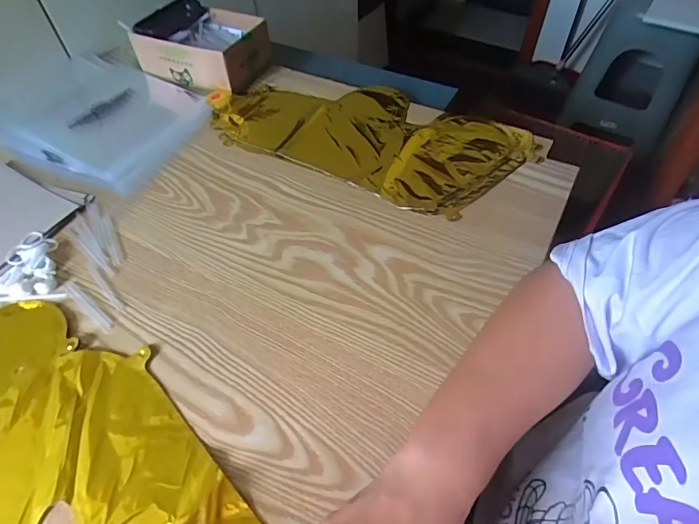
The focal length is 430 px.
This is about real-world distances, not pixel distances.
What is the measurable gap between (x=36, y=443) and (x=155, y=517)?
128 millimetres

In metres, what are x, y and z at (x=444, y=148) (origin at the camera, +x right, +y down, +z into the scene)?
(0.127, -0.152, 0.578)

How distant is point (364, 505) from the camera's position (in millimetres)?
265

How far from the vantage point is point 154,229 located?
0.51m

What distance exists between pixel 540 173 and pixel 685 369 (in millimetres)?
380

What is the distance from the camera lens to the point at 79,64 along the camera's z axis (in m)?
0.76

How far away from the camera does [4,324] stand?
16.92 inches

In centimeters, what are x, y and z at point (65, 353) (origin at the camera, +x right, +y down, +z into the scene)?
(-26.5, 8.5, 40.4)

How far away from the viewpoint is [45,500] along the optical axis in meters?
0.33

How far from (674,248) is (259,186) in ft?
1.43

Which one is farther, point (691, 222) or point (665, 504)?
point (691, 222)

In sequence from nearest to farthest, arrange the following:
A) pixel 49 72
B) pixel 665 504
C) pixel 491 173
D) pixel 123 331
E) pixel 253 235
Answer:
pixel 665 504, pixel 123 331, pixel 253 235, pixel 491 173, pixel 49 72

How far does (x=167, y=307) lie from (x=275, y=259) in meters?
0.12

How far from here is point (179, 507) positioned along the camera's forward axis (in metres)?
0.32

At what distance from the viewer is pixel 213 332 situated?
420mm

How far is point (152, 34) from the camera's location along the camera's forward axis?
662mm

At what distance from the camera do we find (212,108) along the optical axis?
659 mm

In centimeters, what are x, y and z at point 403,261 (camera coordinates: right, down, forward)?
(5.8, 0.0, 46.8)

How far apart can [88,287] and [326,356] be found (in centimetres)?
27.0

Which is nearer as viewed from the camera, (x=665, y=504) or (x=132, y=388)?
(x=665, y=504)

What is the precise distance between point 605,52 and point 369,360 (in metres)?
2.40

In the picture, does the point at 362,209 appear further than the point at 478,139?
No

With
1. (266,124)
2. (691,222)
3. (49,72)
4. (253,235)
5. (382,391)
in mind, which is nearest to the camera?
(691,222)
